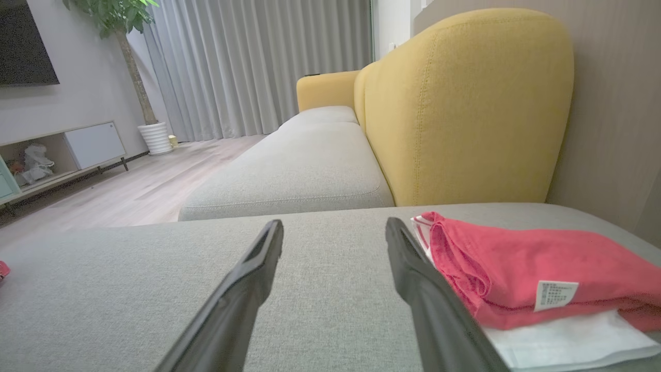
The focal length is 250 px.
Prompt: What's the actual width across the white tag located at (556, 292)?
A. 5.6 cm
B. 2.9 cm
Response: B

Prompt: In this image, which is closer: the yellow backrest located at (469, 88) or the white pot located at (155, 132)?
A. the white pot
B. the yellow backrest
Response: B

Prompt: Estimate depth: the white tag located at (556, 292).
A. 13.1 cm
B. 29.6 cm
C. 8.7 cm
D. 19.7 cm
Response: D

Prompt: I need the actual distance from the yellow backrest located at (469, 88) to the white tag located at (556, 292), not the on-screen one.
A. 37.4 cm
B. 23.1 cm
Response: A

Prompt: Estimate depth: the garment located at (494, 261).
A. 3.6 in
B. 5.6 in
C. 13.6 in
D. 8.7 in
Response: D

